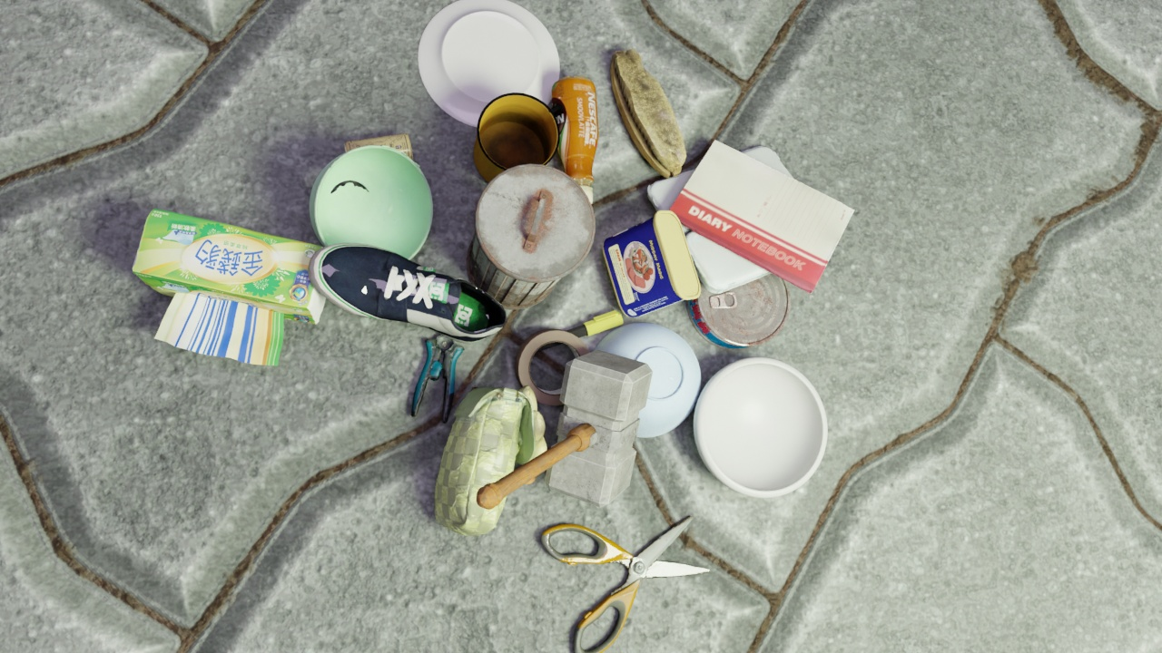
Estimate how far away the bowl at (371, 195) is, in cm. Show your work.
Edges: (309, 203), (433, 203)
Physical span ≈ 14.9 cm
Apparent span = 433 - 309 = 124 px
Focal length ≈ 830 px
Distance from the camera = focal length × physical span / apparent span = 830 × 14.9 / 124 = 99.7 cm
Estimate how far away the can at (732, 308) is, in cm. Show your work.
Edges: (692, 321), (789, 296)
Physical span ≈ 13.2 cm
Apparent span = √((789 - 692)² + (321 - 296)²) = 100 px
Distance from the camera = focal length × physical span / apparent span = 830 × 13.2 / 100 = 109.6 cm
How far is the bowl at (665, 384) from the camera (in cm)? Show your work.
Edges: (626, 324), (677, 426)
Physical span ≈ 14.5 cm
Apparent span = √((677 - 626)² + (426 - 324)²) = 114 px
Distance from the camera = focal length × physical span / apparent span = 830 × 14.5 / 114 = 105.6 cm
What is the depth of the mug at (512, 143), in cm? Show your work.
Edges: (483, 179), (561, 108)
Physical span ≈ 13.3 cm
Apparent span = √((561 - 483)² + (179 - 108)²) = 105 px
Distance from the camera = focal length × physical span / apparent span = 830 × 13.3 / 105 = 105.1 cm
